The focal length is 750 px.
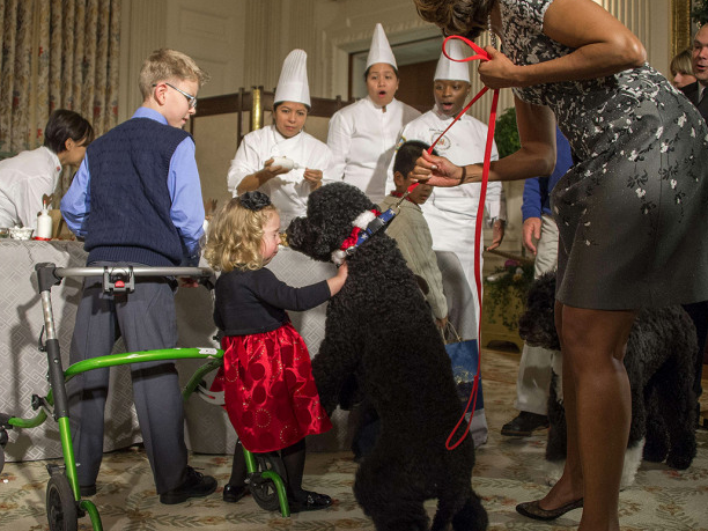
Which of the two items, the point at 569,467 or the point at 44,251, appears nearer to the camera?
the point at 569,467

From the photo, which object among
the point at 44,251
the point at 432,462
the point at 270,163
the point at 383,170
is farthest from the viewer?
the point at 383,170

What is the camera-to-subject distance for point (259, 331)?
7.01ft

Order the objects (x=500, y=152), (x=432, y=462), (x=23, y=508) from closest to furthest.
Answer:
(x=432, y=462) → (x=23, y=508) → (x=500, y=152)

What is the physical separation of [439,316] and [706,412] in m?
1.59

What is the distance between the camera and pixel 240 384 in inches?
82.7

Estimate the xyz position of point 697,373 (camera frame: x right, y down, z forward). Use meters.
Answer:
(1.30, 0.41, 2.92)

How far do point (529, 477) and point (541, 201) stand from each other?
1.27 meters

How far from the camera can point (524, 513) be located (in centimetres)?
203

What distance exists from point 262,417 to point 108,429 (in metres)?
0.93

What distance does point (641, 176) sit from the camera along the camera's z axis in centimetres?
142

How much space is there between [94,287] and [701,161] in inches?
63.6

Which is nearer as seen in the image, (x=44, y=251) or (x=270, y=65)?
(x=44, y=251)

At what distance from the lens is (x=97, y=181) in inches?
85.9

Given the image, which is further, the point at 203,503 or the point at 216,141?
the point at 216,141

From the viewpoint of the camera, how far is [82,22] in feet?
23.6

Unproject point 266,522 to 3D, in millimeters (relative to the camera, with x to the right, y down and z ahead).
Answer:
(-237, 694, 2043)

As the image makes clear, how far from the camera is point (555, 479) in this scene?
7.82 feet

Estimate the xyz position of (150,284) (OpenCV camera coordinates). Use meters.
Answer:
(-0.59, 0.05, 2.16)

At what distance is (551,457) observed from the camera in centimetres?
239

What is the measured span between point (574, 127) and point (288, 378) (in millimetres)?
1042

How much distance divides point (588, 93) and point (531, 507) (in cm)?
112

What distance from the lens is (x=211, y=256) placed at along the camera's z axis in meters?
2.19
